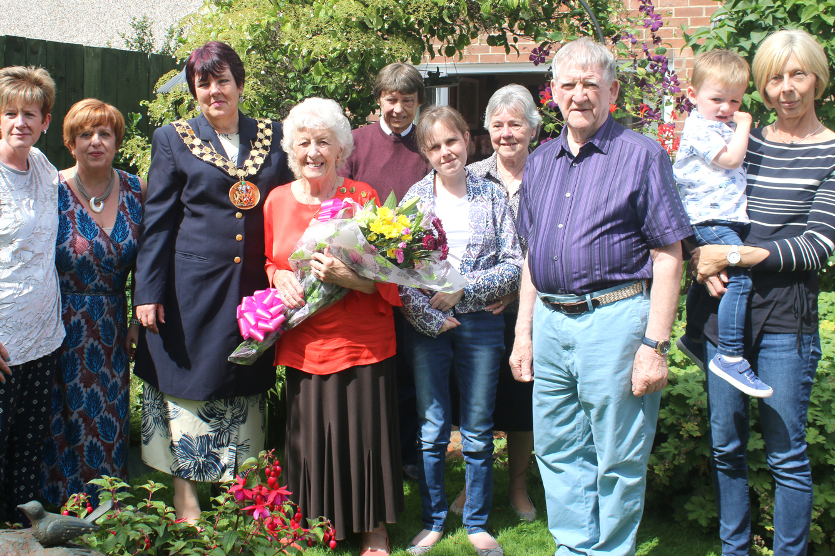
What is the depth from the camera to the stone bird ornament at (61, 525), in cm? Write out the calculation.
Opposite edges: (17, 506), (89, 533)
Physical span across the view ≈ 17.7 cm
Apparent span = √((89 - 17)² + (533 - 506)²) = 77 px
Focal length ≈ 700 px
Depth = focal length × physical span / apparent span = 700 × 17.7 / 77 = 160.9 cm
